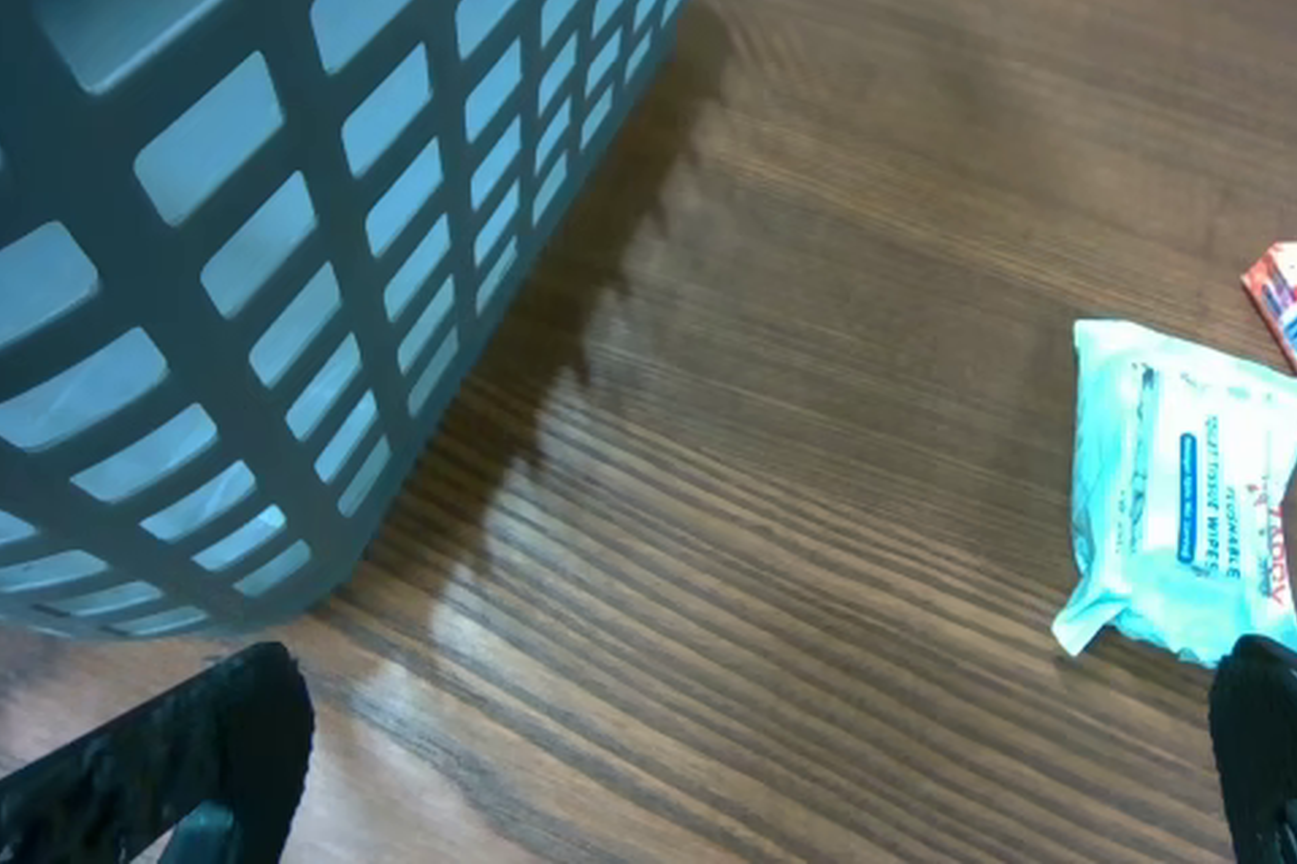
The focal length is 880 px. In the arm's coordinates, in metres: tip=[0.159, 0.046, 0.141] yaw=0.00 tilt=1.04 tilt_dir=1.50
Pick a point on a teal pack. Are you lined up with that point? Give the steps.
Teal pack: pixel (1192, 418)
Spot straight below the gripper: (684, 839)
Offset right in the picture: about 0.152 m
Offset up in the picture: about 0.118 m
Picture right, in the arm's axes = (cos(yaw), sin(yaw)) = (cos(0.00), sin(0.00)) = (1.000, 0.000)
Picture up, in the arm's axes = (-sin(yaw), cos(yaw)) = (0.000, 1.000)
Move = offset right * picture right + offset up * picture up = 0.152 * (1.000, 0.000) + 0.118 * (0.000, 1.000) = (0.152, 0.118) m
Goal = tip + move = (0.159, 0.046) + (0.152, 0.118) = (0.311, 0.164) m
Distance to move = sqrt(0.152^2 + 0.118^2) = 0.192 m
Lined up (within 0.02 m)? 0.192 >= 0.02, so no
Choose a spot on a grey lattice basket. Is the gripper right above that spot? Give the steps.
Grey lattice basket: pixel (266, 96)
Spot straight below the gripper: (684, 839)
Offset right in the picture: about -0.073 m
Offset up in the picture: about 0.079 m
Picture right, in the arm's axes = (cos(yaw), sin(yaw)) = (cos(0.00), sin(0.00)) = (1.000, 0.000)
Picture up, in the arm's axes = (-sin(yaw), cos(yaw)) = (0.000, 1.000)
Move = offset right * picture right + offset up * picture up = -0.073 * (1.000, 0.000) + 0.079 * (0.000, 1.000) = (-0.073, 0.079) m
Goal = tip + move = (0.159, 0.046) + (-0.073, 0.079) = (0.086, 0.125) m
Distance to move = sqrt((-0.073)^2 + 0.079^2) = 0.108 m
Lined up (within 0.02 m)? 0.108 >= 0.02, so no
